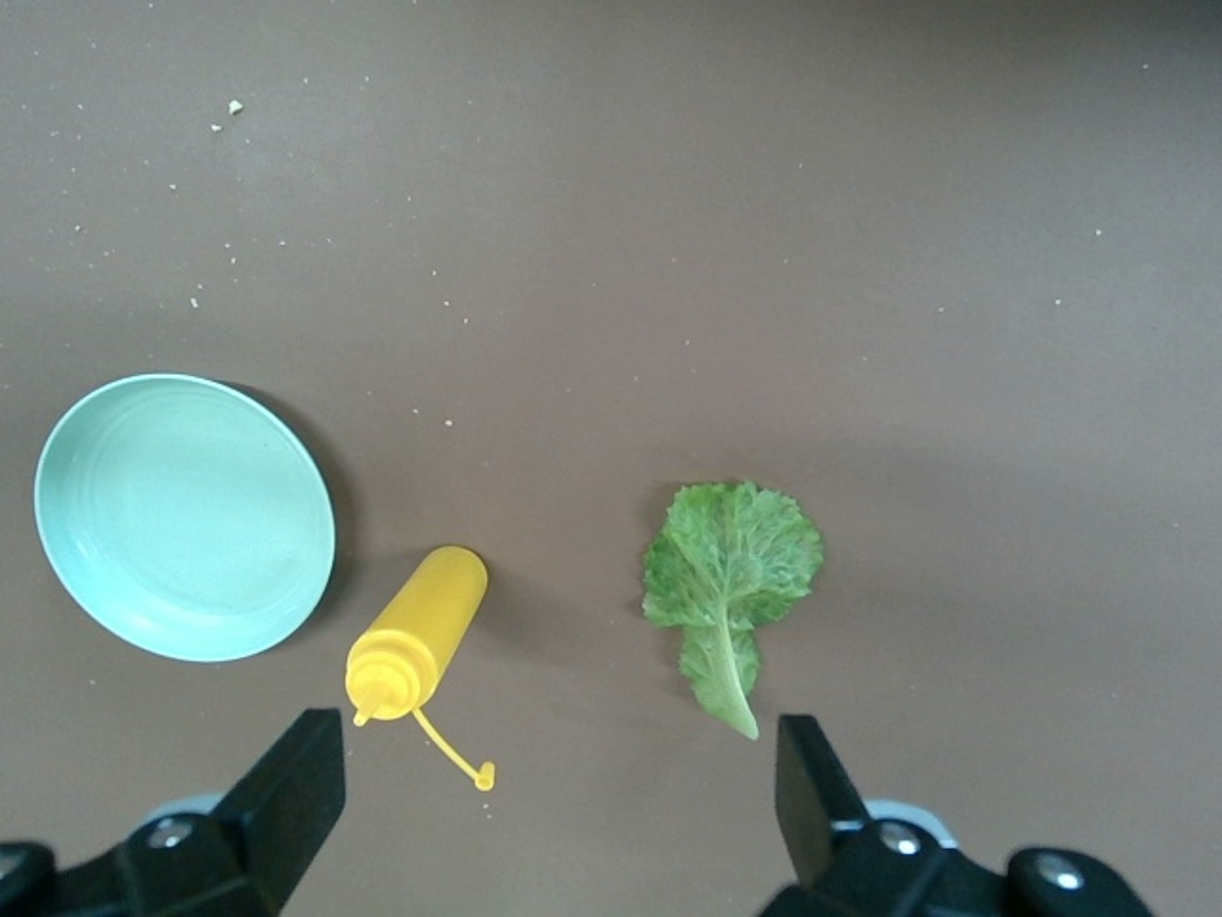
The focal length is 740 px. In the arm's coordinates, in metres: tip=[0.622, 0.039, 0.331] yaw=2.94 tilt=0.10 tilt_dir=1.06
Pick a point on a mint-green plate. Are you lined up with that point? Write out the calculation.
Mint-green plate: at (184, 514)
Spot straight below the gripper: (608, 450)
Offset right in the image ≈ -0.290 m
Offset up in the image ≈ -0.043 m
Image right, in the arm's axes = (cos(yaw), sin(yaw)) = (cos(2.94), sin(2.94)) = (-0.980, 0.200)
Image up, in the arm's axes = (-sin(yaw), cos(yaw)) = (-0.200, -0.980)
Move = offset right × image right + offset up × image up = -0.290 × (-0.980, 0.200) + (-0.043) × (-0.200, -0.980) = (0.293, -0.016) m
Goal = tip + move = (0.622, 0.039) + (0.293, -0.016) = (0.915, 0.023) m
Length of the move = √(0.293² + (-0.016)²) = 0.293 m
Lined up (within 0.02 m)? 0.293 ≥ 0.02, so no
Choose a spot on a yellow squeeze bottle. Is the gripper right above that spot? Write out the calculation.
Yellow squeeze bottle: at (401, 658)
Spot straight below the gripper: (608, 450)
Offset right in the image ≈ -0.097 m
Offset up in the image ≈ -0.072 m
Image right, in the arm's axes = (cos(yaw), sin(yaw)) = (cos(2.94), sin(2.94)) = (-0.980, 0.200)
Image up, in the arm's axes = (-sin(yaw), cos(yaw)) = (-0.200, -0.980)
Move = offset right × image right + offset up × image up = -0.097 × (-0.980, 0.200) + (-0.072) × (-0.200, -0.980) = (0.109, 0.051) m
Goal = tip + move = (0.622, 0.039) + (0.109, 0.051) = (0.731, 0.090) m
Length of the move = √(0.109² + 0.051²) = 0.120 m
Lined up (within 0.02 m)? 0.120 ≥ 0.02, so no
